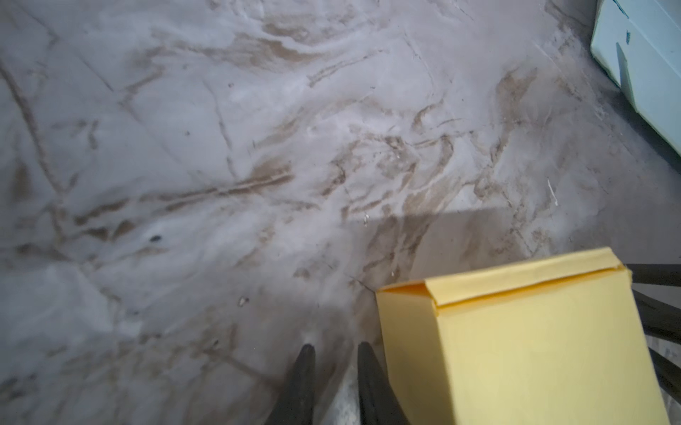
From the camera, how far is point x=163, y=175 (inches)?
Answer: 3.7 in
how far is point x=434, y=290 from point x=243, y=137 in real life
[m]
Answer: 0.097 m
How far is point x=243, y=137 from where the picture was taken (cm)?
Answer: 10.7 cm
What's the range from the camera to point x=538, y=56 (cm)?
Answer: 19.0 cm
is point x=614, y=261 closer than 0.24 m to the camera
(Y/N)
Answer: Y
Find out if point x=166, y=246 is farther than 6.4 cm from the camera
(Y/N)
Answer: Y
